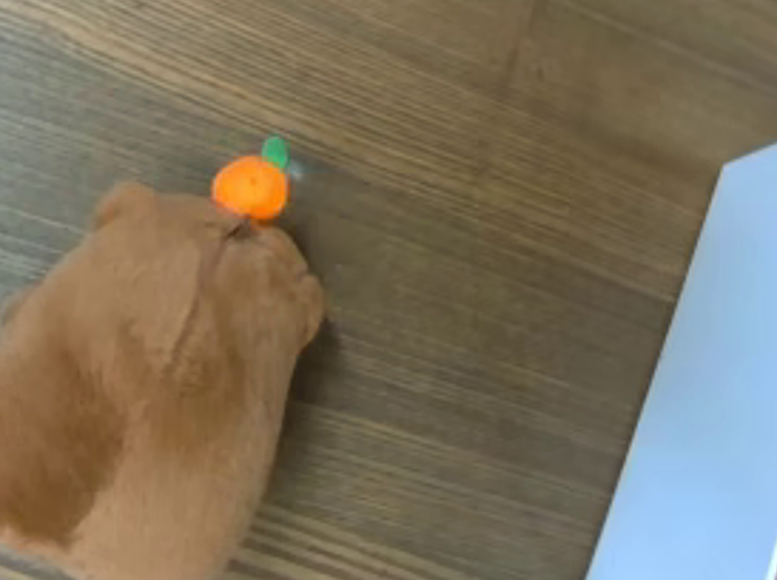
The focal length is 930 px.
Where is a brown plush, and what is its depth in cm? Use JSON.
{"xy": [112, 427], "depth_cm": 21.8}
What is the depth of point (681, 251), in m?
0.372
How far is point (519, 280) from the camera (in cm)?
34.8
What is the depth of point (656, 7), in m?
0.392
